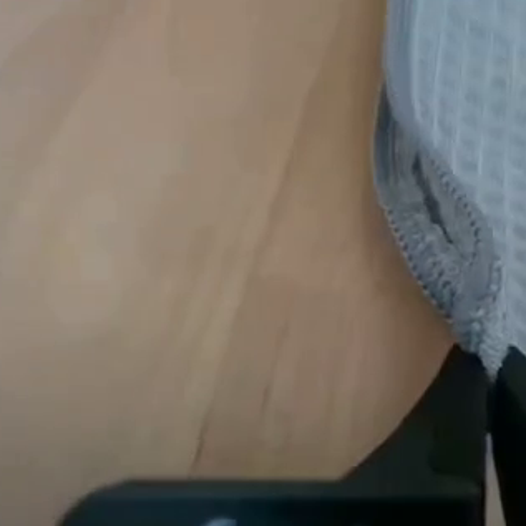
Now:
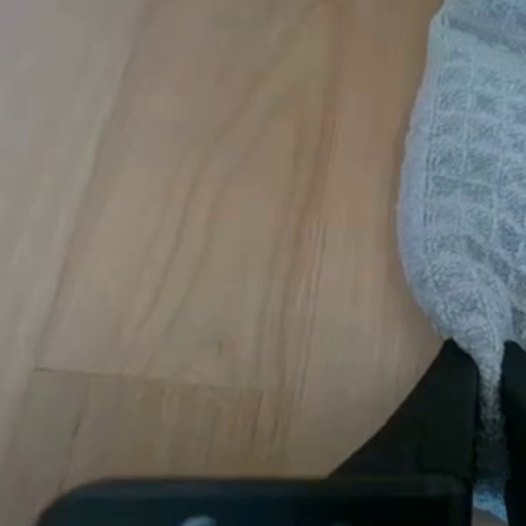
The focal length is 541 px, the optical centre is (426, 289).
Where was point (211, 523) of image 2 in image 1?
on the gripper
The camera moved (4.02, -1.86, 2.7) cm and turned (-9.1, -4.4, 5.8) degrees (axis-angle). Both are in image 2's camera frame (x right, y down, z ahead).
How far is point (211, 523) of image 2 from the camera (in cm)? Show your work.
In image 1: it moves with the camera, so can't triangulate
Depth ≈ 3.5 cm
